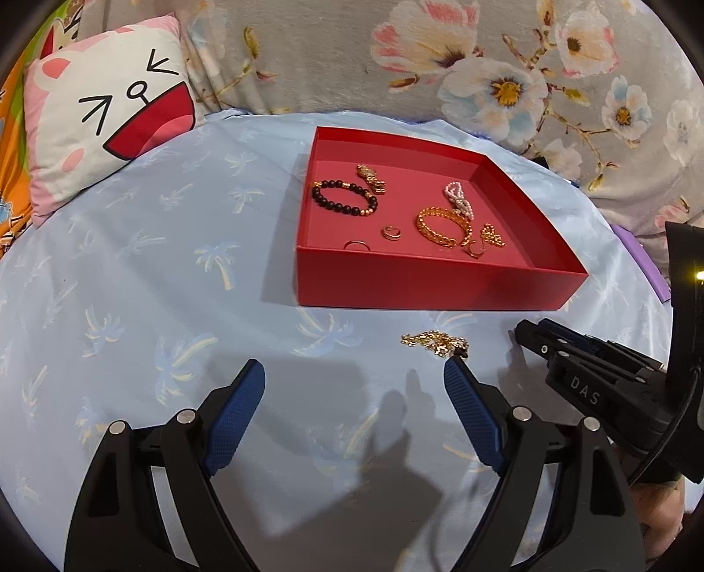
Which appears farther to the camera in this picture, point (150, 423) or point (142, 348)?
point (142, 348)

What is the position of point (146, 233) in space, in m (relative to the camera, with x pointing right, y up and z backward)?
(-0.192, 0.048, -0.196)

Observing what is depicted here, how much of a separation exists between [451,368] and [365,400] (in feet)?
0.175

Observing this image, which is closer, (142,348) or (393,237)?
(142,348)

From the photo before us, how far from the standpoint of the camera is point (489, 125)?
1.379 ft

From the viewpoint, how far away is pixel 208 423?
6.7 cm

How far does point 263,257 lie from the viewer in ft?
0.648

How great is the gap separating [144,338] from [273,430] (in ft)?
0.336

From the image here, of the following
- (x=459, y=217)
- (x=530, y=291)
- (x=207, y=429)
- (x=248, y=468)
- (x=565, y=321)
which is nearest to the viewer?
(x=207, y=429)

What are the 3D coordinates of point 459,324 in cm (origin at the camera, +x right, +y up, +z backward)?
(7.6, -2.8, -18.1)

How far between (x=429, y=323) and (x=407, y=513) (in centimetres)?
12.1

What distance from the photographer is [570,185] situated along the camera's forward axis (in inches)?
15.39

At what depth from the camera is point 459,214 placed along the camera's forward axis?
0.280 meters

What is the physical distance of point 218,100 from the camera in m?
0.409

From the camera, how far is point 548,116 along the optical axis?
1.173ft

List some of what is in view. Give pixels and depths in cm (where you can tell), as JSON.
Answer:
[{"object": "grey floral blanket", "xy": [484, 66]}, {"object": "red open box", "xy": [431, 282], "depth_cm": 16.0}, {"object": "black clover charm", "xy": [434, 341], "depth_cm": 16.8}, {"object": "cat-face cushion", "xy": [106, 106]}]

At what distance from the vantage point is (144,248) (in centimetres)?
18.4

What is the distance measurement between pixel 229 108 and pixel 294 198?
38.1cm
